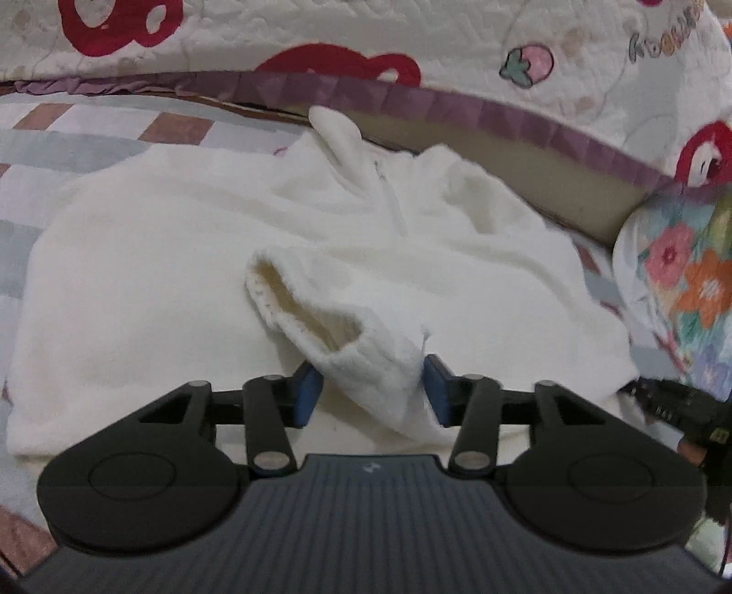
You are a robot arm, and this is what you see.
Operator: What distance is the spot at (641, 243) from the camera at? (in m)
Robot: 0.527 m
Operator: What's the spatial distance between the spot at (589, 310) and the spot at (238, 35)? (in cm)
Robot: 48.4 cm
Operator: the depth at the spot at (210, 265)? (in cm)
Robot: 19.2 cm
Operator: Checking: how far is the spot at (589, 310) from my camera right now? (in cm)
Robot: 29.8 cm
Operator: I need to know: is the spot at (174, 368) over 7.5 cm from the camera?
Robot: yes
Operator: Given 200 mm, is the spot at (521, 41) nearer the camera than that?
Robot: no
